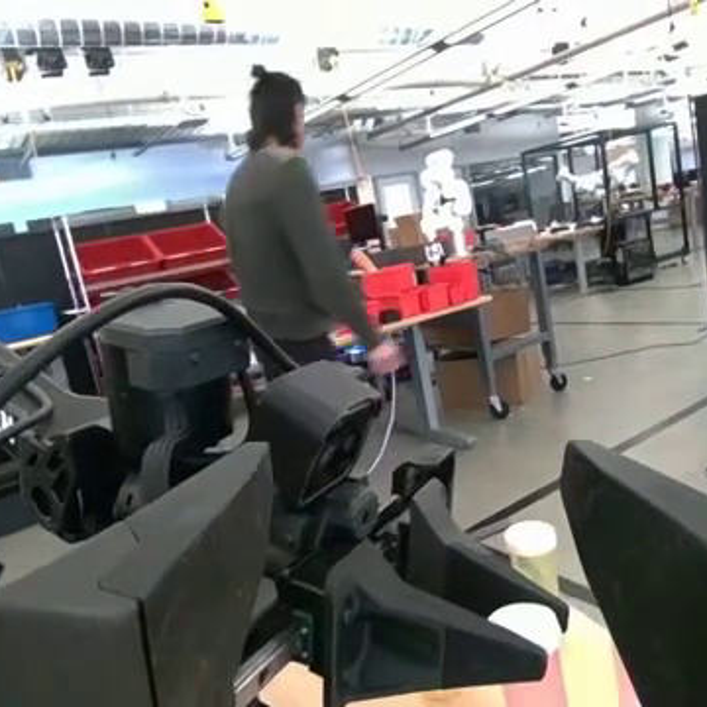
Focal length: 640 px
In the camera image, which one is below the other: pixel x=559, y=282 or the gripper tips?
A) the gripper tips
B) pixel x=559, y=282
A) the gripper tips

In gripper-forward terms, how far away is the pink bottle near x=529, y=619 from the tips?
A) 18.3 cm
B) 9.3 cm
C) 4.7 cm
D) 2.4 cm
B) 9.3 cm

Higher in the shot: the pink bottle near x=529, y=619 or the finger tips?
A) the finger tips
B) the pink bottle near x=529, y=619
A) the finger tips

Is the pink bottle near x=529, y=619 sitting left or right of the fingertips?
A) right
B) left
A) right

